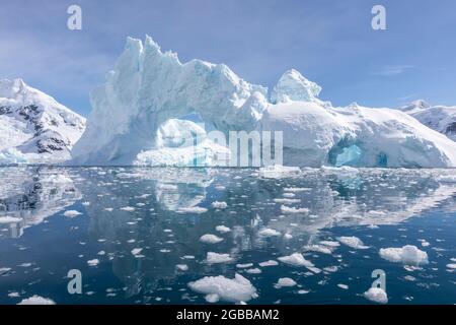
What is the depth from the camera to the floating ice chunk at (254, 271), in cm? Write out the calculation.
Opposite edges: (245, 270), (261, 270)
Real size across the line of sight: about 28.7 cm
Apparent size = 261 - 245 = 16 px
Focal length: about 360 px
Distance = focal length * real size / apparent size = 360 * 28.7 / 16 = 645.8 cm
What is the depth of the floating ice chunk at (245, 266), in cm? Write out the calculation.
Opposite edges: (236, 266), (253, 265)
Real size across the line of sight: about 32.7 cm
Apparent size = sqrt((253 - 236)^2 + (266 - 265)^2) = 17 px
Distance = focal length * real size / apparent size = 360 * 32.7 / 17 = 692.5 cm
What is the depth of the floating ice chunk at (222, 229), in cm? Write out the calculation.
Opposite edges: (215, 229), (230, 228)
Real size across the line of sight: about 38.7 cm
Apparent size = sqrt((230 - 215)^2 + (229 - 228)^2) = 15 px
Distance = focal length * real size / apparent size = 360 * 38.7 / 15 = 928.8 cm
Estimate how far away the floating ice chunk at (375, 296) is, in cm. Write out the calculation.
Opposite edges: (363, 293), (388, 298)
Real size across the line of sight: about 37.7 cm
Apparent size = sqrt((388 - 363)^2 + (298 - 293)^2) = 25 px
Distance = focal length * real size / apparent size = 360 * 37.7 / 25 = 542.9 cm
